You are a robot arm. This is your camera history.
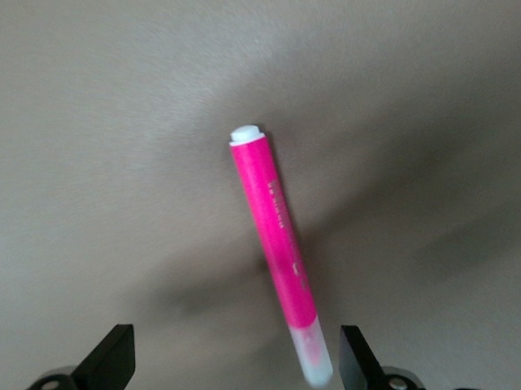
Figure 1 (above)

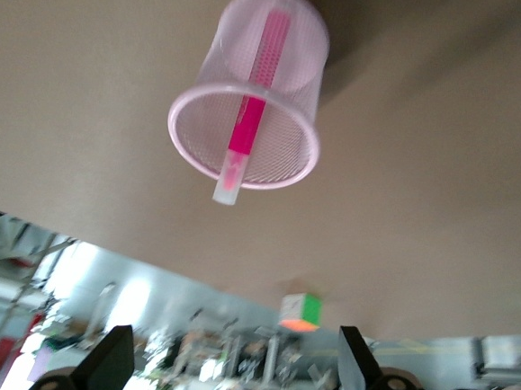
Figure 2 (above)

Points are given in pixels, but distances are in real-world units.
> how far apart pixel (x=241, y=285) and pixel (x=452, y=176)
525 mm
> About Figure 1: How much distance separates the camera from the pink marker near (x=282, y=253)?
151 mm
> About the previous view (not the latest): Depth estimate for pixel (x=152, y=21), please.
136 mm
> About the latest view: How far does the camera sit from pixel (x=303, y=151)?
224 mm
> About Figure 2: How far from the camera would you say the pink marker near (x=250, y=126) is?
222 mm
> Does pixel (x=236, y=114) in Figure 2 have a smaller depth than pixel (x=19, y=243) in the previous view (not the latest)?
nope
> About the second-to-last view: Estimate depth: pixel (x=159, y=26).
137 mm
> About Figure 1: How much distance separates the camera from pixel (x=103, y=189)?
157 mm
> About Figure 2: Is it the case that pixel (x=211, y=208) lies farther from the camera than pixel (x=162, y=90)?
yep
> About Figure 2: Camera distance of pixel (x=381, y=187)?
367 mm
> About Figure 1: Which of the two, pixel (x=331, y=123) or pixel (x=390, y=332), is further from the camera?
pixel (x=390, y=332)
